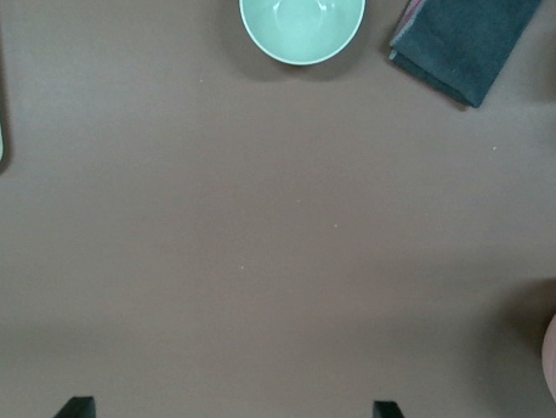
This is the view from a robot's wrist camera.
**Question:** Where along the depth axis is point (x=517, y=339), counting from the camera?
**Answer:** 0.556m

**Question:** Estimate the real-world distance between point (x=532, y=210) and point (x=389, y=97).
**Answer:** 0.209m

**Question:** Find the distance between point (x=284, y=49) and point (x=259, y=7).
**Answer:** 0.047m

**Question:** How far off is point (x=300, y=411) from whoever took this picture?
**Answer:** 0.563m

